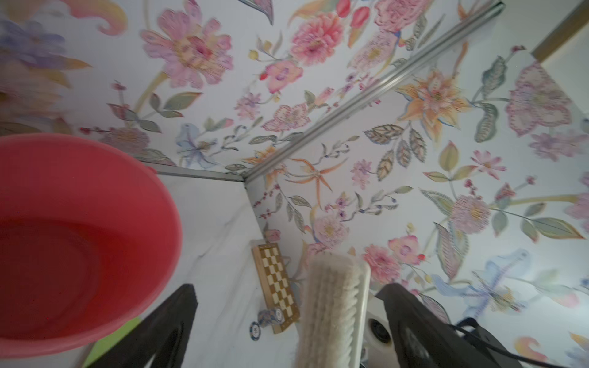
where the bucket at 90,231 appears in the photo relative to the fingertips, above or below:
above
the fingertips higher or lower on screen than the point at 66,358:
higher
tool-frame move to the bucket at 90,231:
left by 32.4 centimetres, down by 13.3 centimetres, forward by 19.9 centimetres
